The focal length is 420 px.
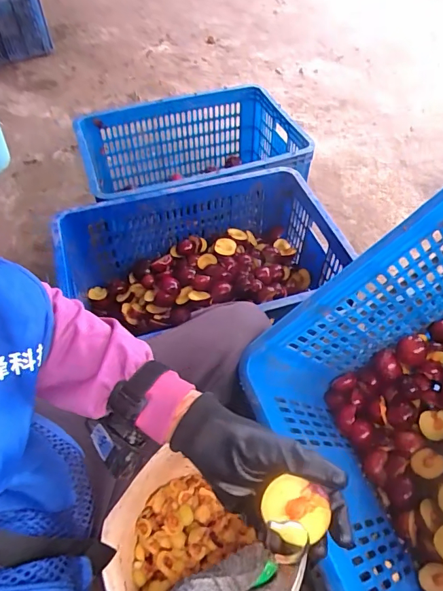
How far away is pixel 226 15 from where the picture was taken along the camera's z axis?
2.435 meters

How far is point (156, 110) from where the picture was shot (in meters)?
1.183

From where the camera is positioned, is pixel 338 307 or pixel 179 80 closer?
pixel 338 307

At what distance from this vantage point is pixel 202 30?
2.270 m

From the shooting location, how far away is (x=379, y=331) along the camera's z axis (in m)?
0.672

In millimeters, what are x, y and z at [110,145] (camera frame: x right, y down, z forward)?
(-315, -426, 1204)

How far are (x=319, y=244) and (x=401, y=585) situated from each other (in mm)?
604

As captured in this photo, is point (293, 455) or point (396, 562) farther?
point (396, 562)

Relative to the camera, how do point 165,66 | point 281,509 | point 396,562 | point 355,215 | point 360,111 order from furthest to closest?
point 165,66 > point 360,111 > point 355,215 > point 396,562 > point 281,509

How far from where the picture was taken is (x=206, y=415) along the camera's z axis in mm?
383

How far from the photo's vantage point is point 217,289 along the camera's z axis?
2.935 feet

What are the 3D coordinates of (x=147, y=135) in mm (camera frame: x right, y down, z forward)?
(-214, -461, 1223)

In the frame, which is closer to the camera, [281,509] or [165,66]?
[281,509]

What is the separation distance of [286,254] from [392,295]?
458mm

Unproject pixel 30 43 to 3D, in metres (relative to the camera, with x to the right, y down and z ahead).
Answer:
(-0.906, -1.197, 2.021)

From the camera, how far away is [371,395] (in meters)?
0.699

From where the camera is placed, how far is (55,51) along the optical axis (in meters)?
2.084

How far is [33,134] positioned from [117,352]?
60.46 inches

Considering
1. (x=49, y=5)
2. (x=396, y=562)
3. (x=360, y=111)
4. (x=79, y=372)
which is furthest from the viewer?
(x=49, y=5)

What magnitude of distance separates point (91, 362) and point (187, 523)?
417mm

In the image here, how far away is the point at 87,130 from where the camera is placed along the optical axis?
1.125 m

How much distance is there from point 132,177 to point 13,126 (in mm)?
695

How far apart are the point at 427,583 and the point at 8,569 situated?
49.0cm
